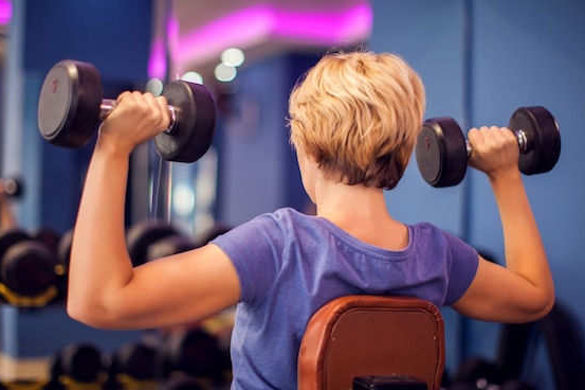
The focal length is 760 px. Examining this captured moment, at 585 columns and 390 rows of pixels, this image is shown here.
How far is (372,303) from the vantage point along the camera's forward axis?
0.96 m

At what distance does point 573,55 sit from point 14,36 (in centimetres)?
244

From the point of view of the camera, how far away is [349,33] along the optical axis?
518 cm

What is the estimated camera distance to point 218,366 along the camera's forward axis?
2.82 metres

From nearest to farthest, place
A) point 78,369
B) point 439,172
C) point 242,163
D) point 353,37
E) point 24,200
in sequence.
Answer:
point 439,172 < point 78,369 < point 24,200 < point 353,37 < point 242,163

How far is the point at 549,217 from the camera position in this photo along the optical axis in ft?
8.38

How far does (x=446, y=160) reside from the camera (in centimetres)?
125

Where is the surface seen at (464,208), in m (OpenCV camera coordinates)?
(0.68, 0.05, 3.01)

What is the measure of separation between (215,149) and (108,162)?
770 centimetres

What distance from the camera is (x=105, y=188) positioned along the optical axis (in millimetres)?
866

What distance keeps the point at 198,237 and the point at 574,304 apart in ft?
4.38

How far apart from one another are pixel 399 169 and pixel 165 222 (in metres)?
2.14

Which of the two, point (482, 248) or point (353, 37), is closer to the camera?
point (482, 248)

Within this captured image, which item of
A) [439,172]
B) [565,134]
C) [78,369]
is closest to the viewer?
[439,172]

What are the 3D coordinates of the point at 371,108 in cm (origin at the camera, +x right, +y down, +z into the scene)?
(10, -11, 97)

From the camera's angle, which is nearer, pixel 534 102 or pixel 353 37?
pixel 534 102

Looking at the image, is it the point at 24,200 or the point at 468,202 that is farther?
the point at 24,200

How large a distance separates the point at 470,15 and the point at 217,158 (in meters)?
5.71

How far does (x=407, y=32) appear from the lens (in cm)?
326

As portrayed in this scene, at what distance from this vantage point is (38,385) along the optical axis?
2910 millimetres

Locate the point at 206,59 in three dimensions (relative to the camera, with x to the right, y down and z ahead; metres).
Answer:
(-0.61, -0.96, 5.40)

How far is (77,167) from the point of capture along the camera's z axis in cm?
398

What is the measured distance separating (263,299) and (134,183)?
2.83 meters
